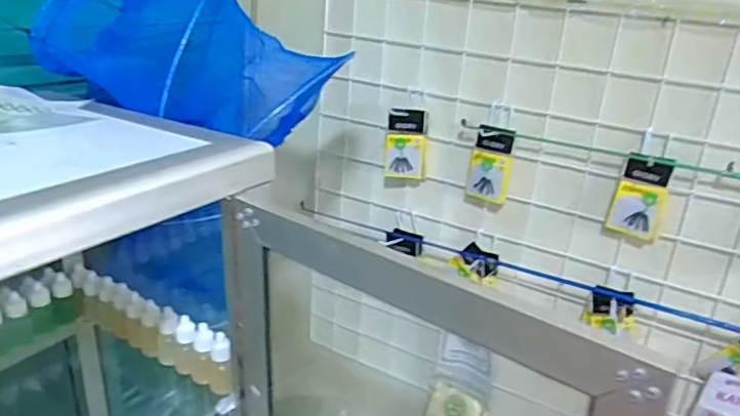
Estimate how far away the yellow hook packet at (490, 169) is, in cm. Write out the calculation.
Edges: (498, 127), (483, 201)
Real span ≈ 9.8 cm
Apparent span = √((498 − 483)² + (201 − 127)²) = 76 px
Focal length ≈ 590 px
Distance from the camera = focal length × real span / apparent span = 590 × 9.8 / 76 = 76.1 cm
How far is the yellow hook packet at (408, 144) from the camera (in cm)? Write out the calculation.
Edges: (409, 109), (404, 179)
Real span ≈ 9.5 cm
Apparent span = √((409 − 404)² + (179 − 109)²) = 70 px
Distance from the camera = focal length × real span / apparent span = 590 × 9.5 / 70 = 80.1 cm
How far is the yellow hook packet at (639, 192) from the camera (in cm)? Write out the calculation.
Edges: (660, 159), (633, 238)
Real span ≈ 9.7 cm
Apparent span = √((660 − 633)² + (238 − 159)²) = 83 px
Distance from the camera = focal length × real span / apparent span = 590 × 9.7 / 83 = 69.0 cm
